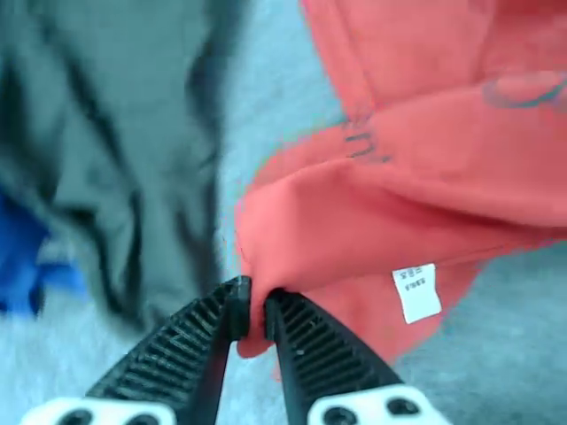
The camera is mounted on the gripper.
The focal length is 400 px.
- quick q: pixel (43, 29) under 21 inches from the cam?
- yep
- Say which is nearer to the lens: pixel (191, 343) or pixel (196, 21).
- pixel (191, 343)
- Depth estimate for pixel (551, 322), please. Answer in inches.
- 8.2 inches
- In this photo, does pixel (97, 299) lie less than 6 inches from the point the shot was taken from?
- nope
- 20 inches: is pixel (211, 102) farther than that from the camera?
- nope
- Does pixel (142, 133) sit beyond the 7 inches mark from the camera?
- yep
